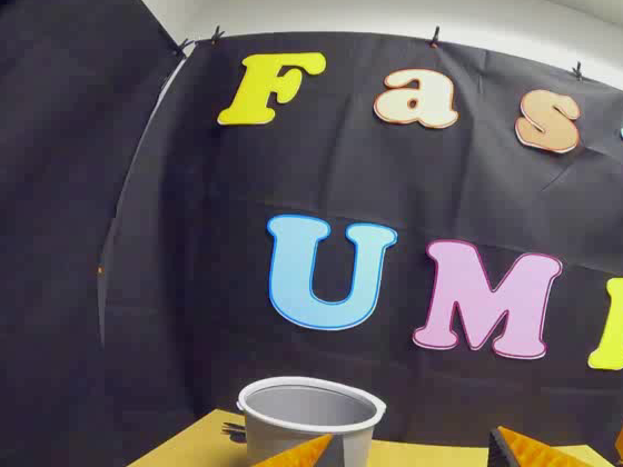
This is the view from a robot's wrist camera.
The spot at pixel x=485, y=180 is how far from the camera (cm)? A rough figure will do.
The depth is 92 cm.

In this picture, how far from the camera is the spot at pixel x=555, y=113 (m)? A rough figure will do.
That's 0.94 m.

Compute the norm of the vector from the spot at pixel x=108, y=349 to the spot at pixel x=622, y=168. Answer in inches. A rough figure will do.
Looks like 70 in.

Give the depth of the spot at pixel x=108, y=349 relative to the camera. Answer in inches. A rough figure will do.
It's 37 in away.

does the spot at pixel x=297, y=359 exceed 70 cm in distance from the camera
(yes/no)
Yes

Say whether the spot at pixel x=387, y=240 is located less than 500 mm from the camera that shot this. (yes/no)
No

